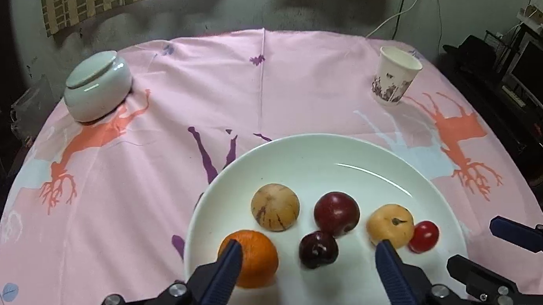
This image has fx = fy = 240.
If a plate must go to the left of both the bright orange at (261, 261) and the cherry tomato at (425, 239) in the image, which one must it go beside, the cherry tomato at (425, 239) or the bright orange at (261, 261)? The bright orange.
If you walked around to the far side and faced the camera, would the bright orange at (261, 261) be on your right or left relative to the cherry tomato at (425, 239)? Right.
